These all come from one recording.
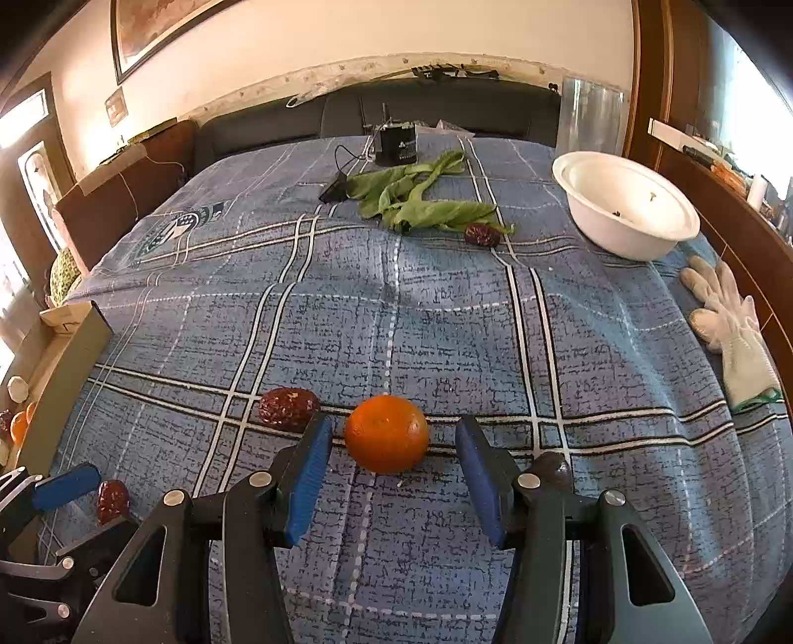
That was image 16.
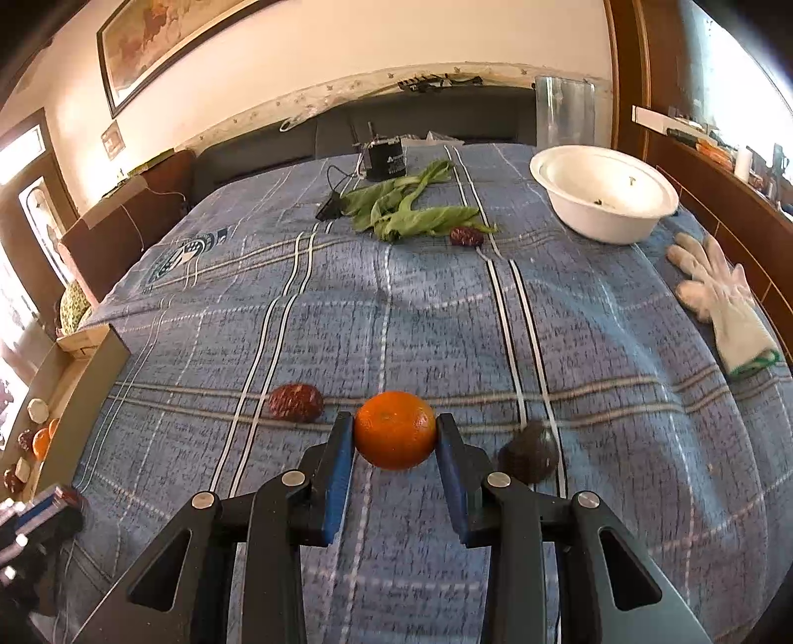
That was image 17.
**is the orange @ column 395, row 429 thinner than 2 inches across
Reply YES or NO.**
YES

